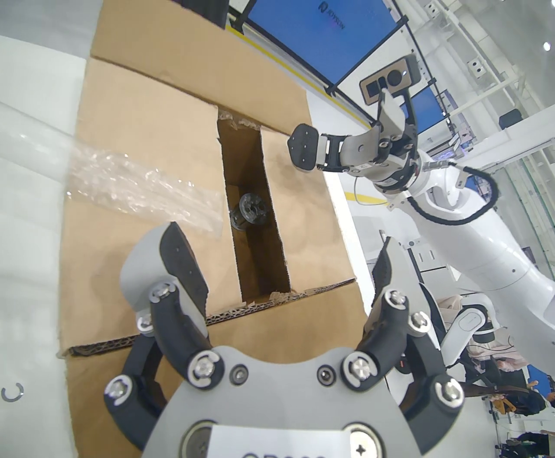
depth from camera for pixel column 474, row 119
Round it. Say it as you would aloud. Four hundred forty-seven centimetres
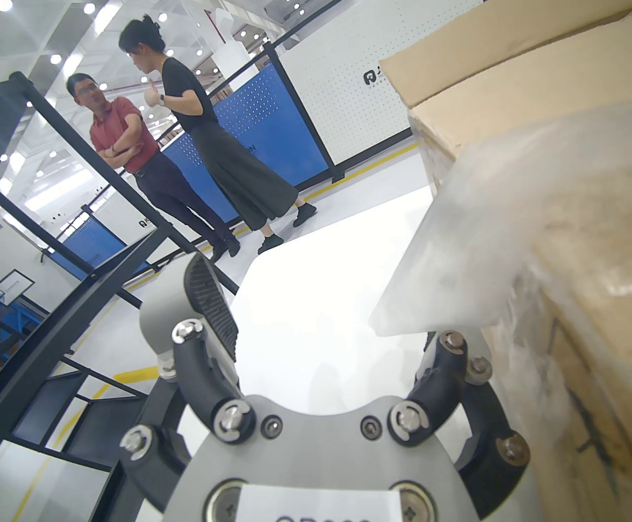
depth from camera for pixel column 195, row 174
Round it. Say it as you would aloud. Two hundred forty-four centimetres
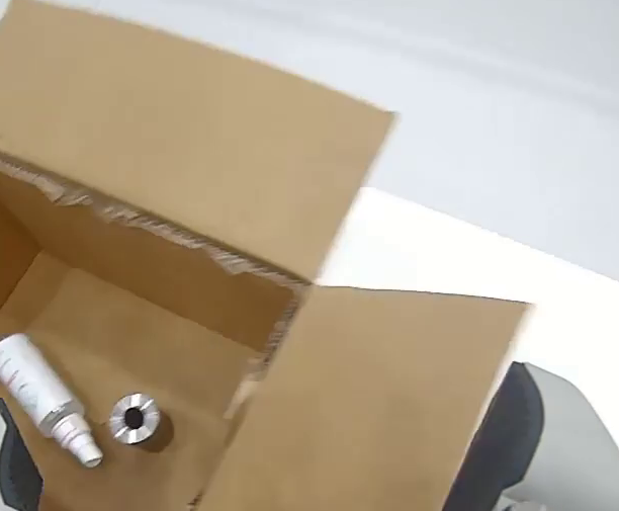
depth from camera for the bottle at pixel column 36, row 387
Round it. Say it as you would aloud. Thirty-seven centimetres
